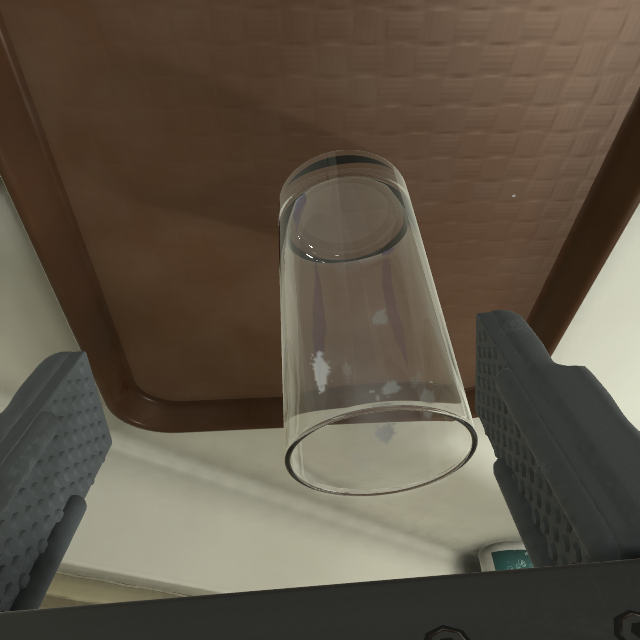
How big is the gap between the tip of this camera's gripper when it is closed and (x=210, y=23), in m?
0.160

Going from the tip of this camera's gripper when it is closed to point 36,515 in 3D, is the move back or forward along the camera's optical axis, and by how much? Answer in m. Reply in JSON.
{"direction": "back", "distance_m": 0.035}

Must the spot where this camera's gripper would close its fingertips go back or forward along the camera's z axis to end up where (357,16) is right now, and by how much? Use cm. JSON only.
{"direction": "forward", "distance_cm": 8.7}

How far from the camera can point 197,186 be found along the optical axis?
0.298m

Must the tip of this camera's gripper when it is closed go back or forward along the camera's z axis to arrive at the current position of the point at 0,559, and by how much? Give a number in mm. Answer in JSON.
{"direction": "back", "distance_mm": 49}

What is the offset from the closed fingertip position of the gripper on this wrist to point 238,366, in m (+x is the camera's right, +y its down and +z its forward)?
(-0.048, 0.017, 0.268)

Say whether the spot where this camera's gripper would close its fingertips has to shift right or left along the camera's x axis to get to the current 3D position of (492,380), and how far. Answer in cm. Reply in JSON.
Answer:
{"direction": "right", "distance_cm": 4.7}

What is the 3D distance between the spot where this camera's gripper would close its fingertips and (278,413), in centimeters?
31.0

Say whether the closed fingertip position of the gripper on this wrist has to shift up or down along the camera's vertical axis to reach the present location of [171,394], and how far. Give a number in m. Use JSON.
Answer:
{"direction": "down", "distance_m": 0.039}

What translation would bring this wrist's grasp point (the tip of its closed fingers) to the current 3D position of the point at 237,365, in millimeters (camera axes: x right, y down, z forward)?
(-49, 16, 267)

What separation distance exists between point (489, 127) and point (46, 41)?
0.637 ft

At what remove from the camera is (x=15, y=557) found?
109 mm

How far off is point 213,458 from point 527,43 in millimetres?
409

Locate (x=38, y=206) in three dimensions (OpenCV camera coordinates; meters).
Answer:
(-0.133, -0.054, 0.286)

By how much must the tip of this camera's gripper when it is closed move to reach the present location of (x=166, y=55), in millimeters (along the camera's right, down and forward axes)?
(-54, -123, 93)

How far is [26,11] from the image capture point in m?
0.228

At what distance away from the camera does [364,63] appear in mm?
255

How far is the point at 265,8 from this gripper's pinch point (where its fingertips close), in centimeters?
15.9

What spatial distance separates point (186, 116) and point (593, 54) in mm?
179

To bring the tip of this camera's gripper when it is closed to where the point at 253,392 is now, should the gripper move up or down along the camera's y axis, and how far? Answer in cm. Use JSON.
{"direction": "down", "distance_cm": 3.9}
